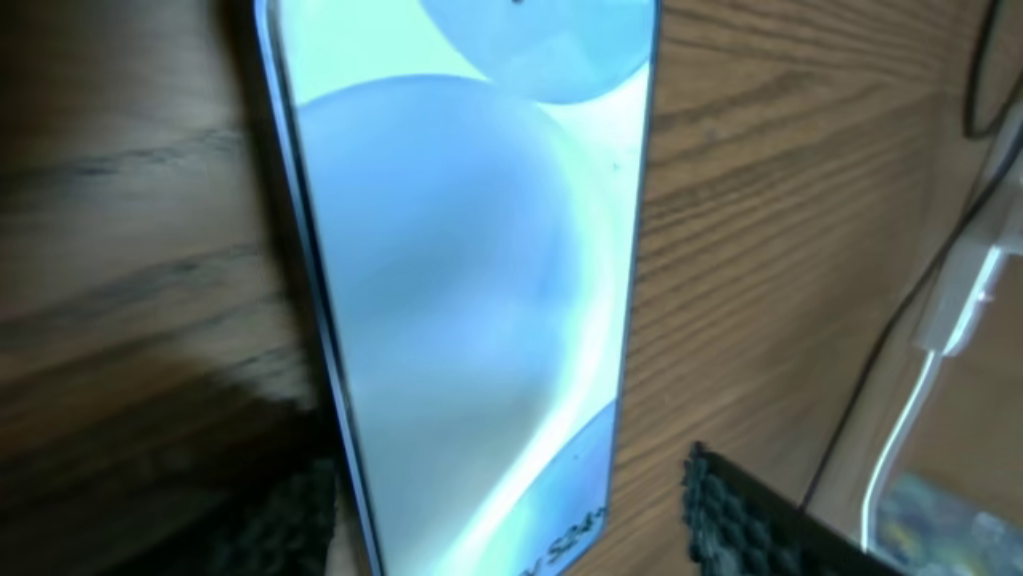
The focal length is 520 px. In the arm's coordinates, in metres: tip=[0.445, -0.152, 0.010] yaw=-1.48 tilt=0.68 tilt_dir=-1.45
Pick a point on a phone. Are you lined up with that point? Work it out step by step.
Phone: at (459, 104)
Where the gripper would land if it went straight down: (470, 437)
Error right in the picture ≈ -0.001 m
Error up in the picture ≈ 0.063 m
Picture right, in the arm's axes = (cos(yaw), sin(yaw)) = (cos(-1.48), sin(-1.48)) = (0.091, -0.996)
Picture up, in the arm's axes = (-sin(yaw), cos(yaw)) = (0.996, 0.091)
Move = error right * picture right + error up * picture up = -0.001 * (0.091, -0.996) + 0.063 * (0.996, 0.091) = (0.063, 0.007) m
New position = tip + move = (0.445, -0.152) + (0.063, 0.007) = (0.508, -0.145) m
Length of the move = sqrt(0.063^2 + 0.007^2) = 0.063 m
Lined up (within 0.02 m)? 0.063 >= 0.02, so no
